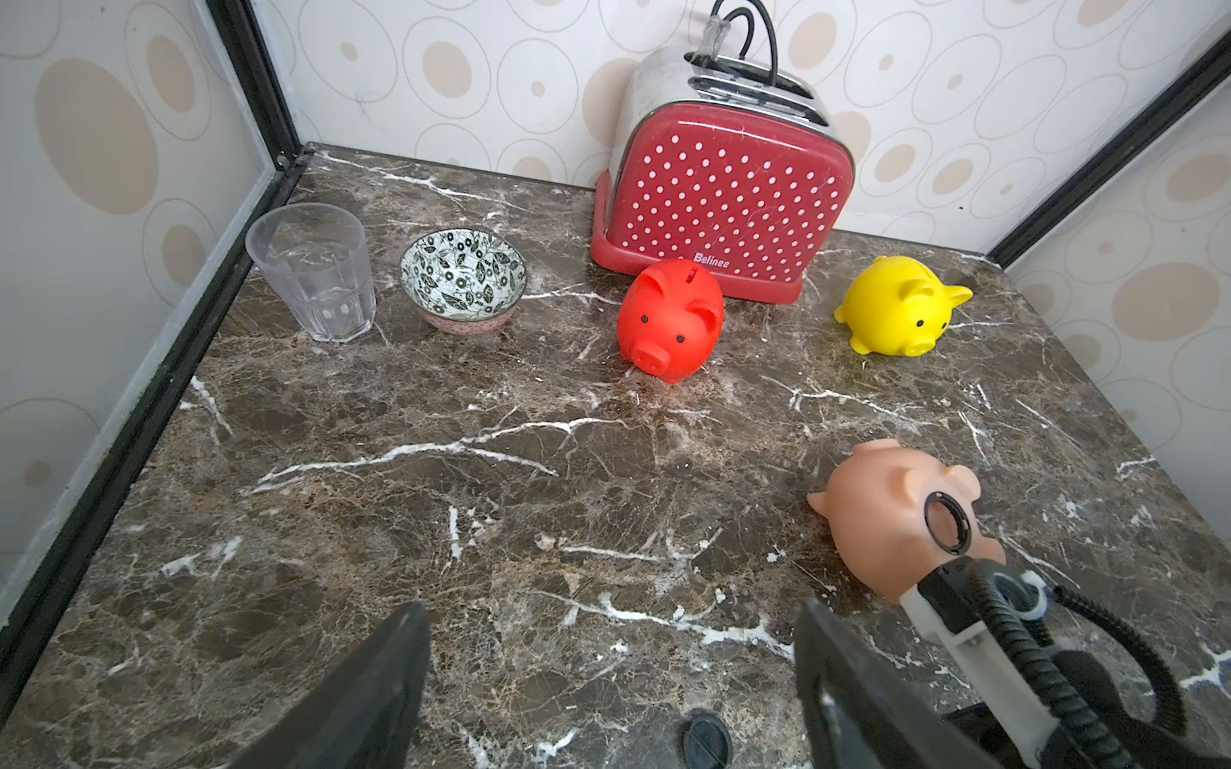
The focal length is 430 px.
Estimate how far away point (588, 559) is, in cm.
35.0
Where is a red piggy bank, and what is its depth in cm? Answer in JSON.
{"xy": [669, 327], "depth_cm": 39.2}
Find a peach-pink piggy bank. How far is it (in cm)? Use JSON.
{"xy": [895, 500], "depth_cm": 32.9}
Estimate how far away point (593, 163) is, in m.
0.643
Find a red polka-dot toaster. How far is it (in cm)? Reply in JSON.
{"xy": [724, 185], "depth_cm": 44.4}
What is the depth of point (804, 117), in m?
0.440
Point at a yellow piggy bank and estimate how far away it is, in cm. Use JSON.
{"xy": [895, 311], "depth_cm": 49.8}
